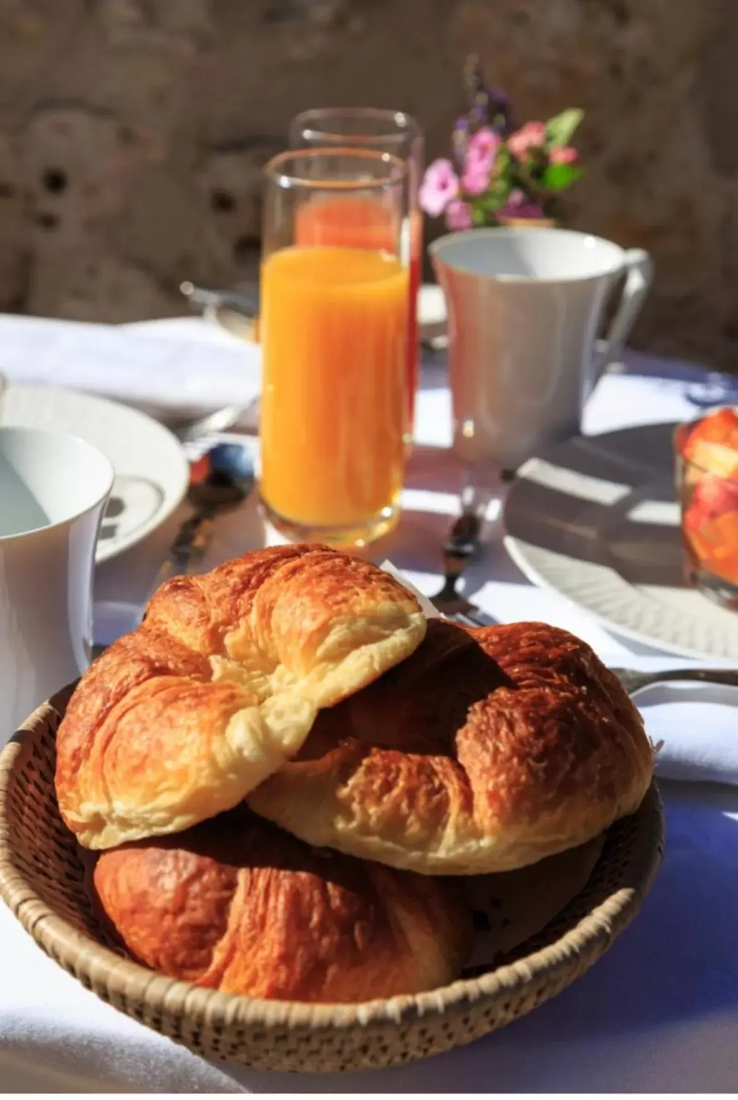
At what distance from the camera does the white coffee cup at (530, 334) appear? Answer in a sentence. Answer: It's about 0.719 m away.
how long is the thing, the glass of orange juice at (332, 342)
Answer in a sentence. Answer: It measures roughly 0.150 m.
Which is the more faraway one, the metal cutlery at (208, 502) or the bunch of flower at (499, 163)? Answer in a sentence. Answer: The bunch of flower is the more distant one.
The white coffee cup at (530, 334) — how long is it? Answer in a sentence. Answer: It's about 0.100 m long.
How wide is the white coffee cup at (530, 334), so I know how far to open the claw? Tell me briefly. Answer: Approximately 0.070 m.
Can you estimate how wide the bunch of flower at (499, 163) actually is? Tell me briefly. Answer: roughly 0.090 m
